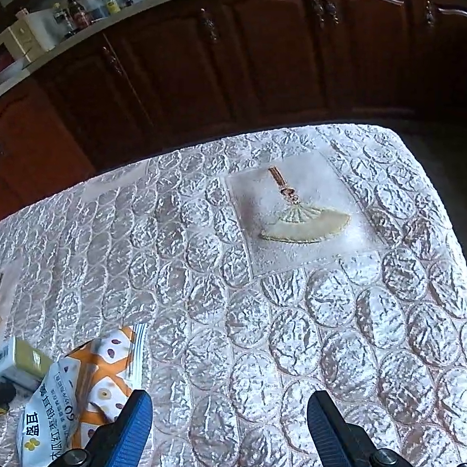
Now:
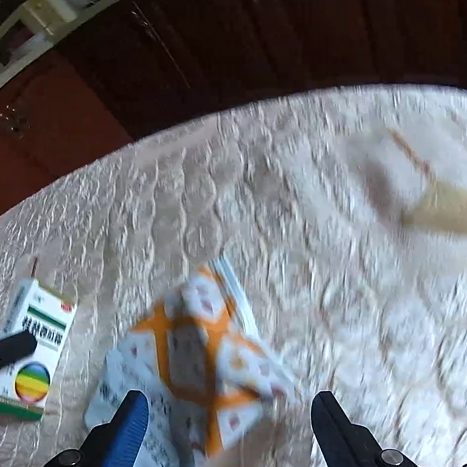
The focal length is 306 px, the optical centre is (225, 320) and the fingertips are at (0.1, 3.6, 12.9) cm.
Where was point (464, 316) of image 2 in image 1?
[297, 299]
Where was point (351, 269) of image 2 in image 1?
[213, 273]
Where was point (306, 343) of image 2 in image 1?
[174, 324]
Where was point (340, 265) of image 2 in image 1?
[206, 271]
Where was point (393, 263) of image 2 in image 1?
[246, 266]
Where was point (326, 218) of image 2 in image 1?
[204, 238]
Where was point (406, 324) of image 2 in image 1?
[247, 308]
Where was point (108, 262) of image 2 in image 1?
[55, 276]
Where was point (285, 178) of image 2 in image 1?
[181, 210]
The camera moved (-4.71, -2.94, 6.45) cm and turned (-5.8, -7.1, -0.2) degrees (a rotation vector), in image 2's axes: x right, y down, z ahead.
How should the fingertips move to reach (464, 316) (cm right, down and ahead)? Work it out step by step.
Same point in image 1: (297, 299)
Lens distortion: too large to triangulate
Depth ≈ 11.3 cm
Right of the camera ≈ 11.5 cm
Down from the camera ≈ -0.2 cm
Offset = (right, down, depth) - fingertips = (11.5, -0.2, 11.3) - (0.1, 3.6, 12.9) = (11.4, -3.8, -1.6) cm
Between the fingers? no
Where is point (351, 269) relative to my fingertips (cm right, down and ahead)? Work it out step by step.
Same point in image 1: (213, 273)
Lens distortion: too large to triangulate
Depth ≈ 14.7 cm
Right of the camera ≈ 6.5 cm
Down from the camera ≈ -2.7 cm
Offset = (right, down, depth) - fingertips = (6.5, -2.7, 14.7) - (0.1, 3.6, 12.9) = (6.4, -6.3, 1.8) cm
Between the fingers? no
